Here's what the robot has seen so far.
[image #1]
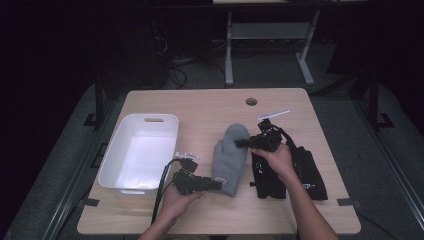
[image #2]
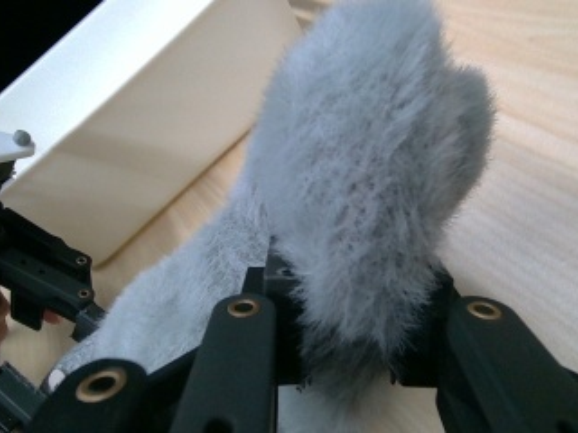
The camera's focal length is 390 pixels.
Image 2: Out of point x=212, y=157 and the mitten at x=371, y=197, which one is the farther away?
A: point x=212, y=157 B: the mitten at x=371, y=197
A

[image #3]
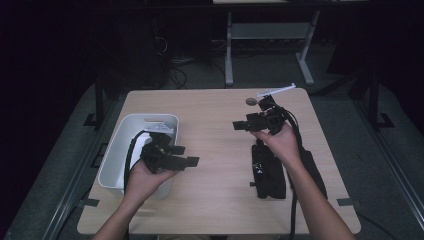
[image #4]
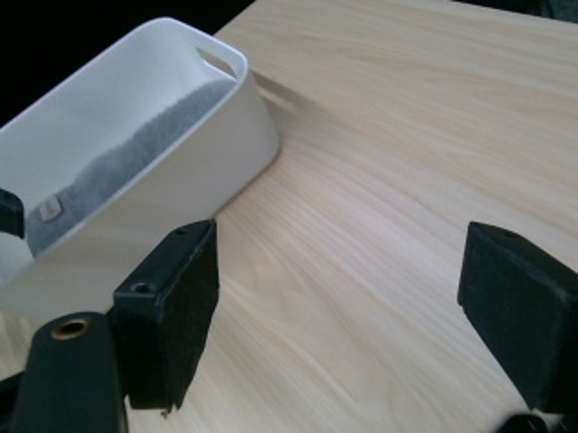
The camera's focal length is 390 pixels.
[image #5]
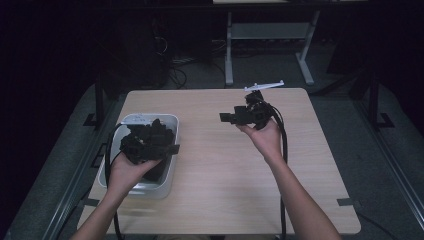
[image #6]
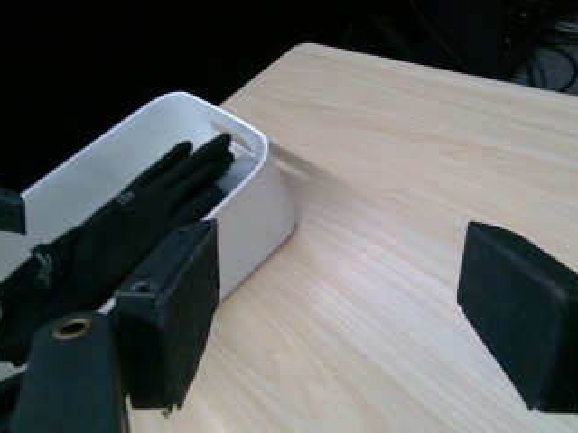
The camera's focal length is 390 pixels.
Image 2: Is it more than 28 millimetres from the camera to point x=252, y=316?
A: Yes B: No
A

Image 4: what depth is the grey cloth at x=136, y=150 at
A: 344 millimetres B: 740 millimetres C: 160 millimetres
A

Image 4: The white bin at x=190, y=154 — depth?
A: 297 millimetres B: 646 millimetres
A

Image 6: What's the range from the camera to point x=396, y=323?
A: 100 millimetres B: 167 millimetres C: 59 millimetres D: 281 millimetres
D

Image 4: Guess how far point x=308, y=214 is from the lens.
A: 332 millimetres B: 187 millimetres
A

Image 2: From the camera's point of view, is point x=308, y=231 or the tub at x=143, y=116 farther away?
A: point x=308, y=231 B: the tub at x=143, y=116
B

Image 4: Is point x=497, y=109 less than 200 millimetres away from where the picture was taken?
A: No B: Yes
A

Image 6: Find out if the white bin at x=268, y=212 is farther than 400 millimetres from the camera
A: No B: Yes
A

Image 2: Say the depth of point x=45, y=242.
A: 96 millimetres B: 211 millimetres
B

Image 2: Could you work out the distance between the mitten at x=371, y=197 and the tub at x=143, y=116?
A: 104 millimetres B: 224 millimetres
B

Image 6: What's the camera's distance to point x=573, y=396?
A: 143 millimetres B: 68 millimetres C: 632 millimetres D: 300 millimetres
B

